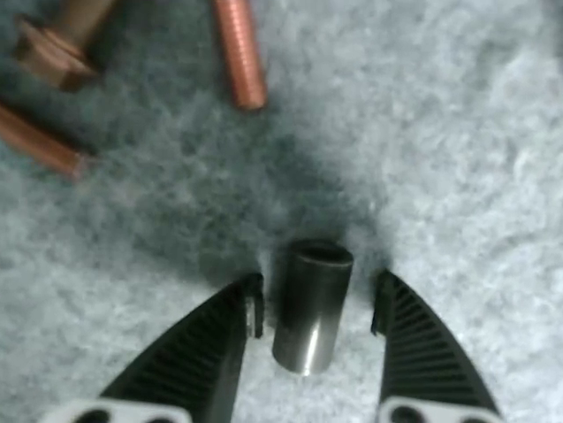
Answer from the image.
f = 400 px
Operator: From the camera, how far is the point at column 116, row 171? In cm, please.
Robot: 11.1 centimetres
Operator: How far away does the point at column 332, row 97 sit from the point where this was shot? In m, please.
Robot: 0.103 metres
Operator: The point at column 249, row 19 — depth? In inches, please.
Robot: 3.7 inches
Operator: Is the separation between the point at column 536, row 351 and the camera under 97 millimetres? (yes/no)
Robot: No
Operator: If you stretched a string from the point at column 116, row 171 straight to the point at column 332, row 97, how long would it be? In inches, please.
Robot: 2.4 inches
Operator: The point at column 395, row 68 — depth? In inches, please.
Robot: 4.0 inches
